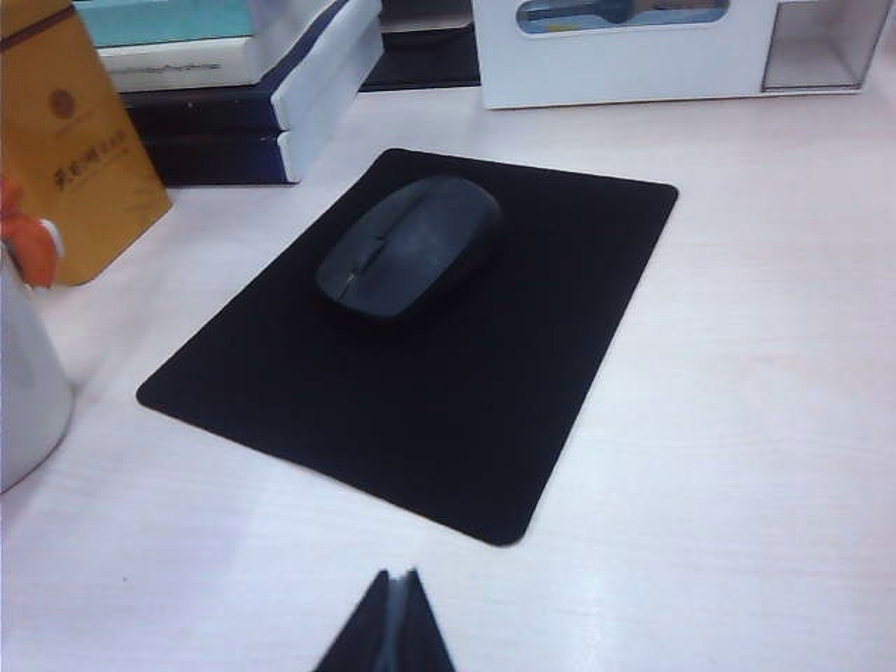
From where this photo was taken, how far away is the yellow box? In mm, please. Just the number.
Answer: 320
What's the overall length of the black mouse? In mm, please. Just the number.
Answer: 90
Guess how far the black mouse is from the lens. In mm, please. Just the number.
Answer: 283
